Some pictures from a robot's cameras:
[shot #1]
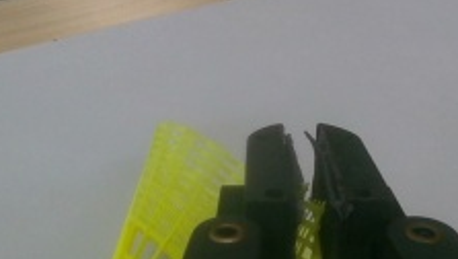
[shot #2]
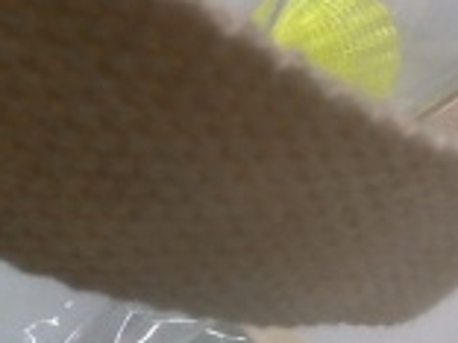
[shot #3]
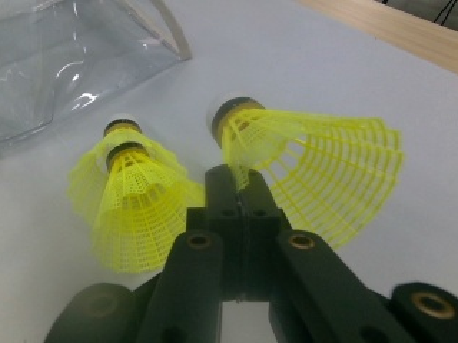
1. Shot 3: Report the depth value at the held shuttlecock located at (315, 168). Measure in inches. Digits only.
6.2
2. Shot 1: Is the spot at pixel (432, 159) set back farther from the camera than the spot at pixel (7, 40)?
nope
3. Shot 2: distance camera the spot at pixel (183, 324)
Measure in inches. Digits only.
7.2
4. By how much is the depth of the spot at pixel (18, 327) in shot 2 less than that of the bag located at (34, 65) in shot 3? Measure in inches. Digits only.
4.0
